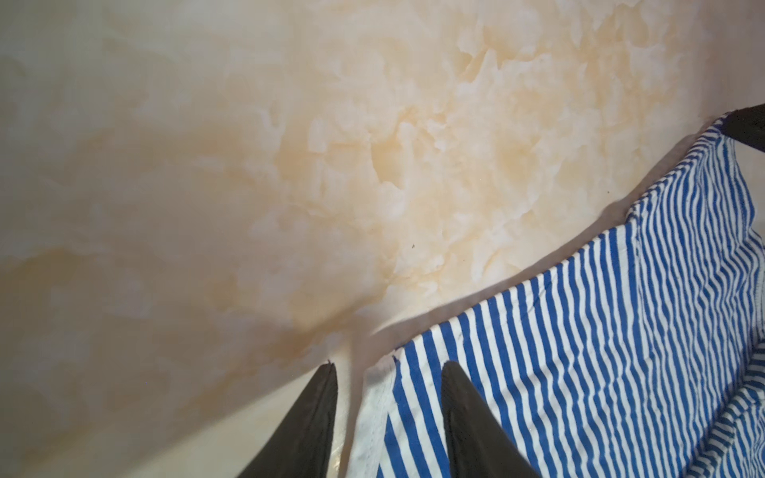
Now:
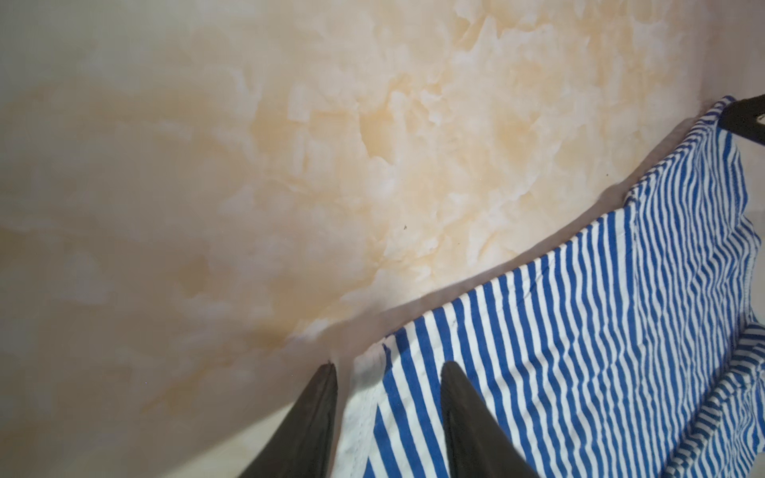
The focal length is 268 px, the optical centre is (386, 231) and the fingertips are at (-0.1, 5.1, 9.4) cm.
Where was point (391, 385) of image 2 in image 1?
[401, 395]
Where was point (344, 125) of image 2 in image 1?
[357, 154]
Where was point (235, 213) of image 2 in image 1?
[260, 235]
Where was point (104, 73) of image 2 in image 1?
[151, 119]
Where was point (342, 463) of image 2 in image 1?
[355, 469]
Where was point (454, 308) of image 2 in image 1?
[460, 322]
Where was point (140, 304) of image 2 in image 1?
[176, 316]
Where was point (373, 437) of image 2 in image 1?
[383, 445]
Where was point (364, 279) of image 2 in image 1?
[376, 295]
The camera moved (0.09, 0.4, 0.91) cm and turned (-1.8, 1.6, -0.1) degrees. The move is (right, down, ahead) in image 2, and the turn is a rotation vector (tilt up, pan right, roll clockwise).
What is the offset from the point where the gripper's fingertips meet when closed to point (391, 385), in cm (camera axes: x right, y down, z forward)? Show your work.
Same point in image 1: (401, 395)
Lens distortion: small
Without the rotation = (401, 395) rotated by (1.8, -1.6, 0.1) degrees = (393, 383)
Parallax in x = 393 - 391 = 2 px, too small to triangulate
Estimated depth ≈ 10.8 cm
Right of the camera ≈ 0.2 cm
Down from the camera ≈ 5.8 cm
Offset = (right, down, depth) - fingertips = (0.2, 5.8, 10.8) - (-0.1, 5.1, 9.4) = (0.3, 0.7, 1.4) cm
Would the fingertips close on that exact spot? maybe
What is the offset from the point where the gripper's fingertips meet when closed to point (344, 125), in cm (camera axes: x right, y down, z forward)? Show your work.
Same point in image 1: (357, 154)
Lens distortion: small
Without the rotation = (357, 154) rotated by (1.8, -1.6, 0.1) degrees = (349, 144)
Parallax in y = 144 - 125 = 19 px
Pixels from centre = 144 - 231 = -87 px
Depth = (focal length · move down - pixels from centre · move ahead) / parallax = (268 · 0.4 - (-87) · 0.91) / 19 = (107.2 - (-79.17)) / 19 = 186.37 / 19 = 9.8 cm
Right of the camera ≈ -1.5 cm
Down from the camera ≈ -3.6 cm
Offset = (right, down, depth) - fingertips = (-1.5, -3.6, 9.8) - (-0.1, 5.1, 9.4) = (-1.4, -8.7, 0.4) cm
Would the fingertips close on that exact spot? no
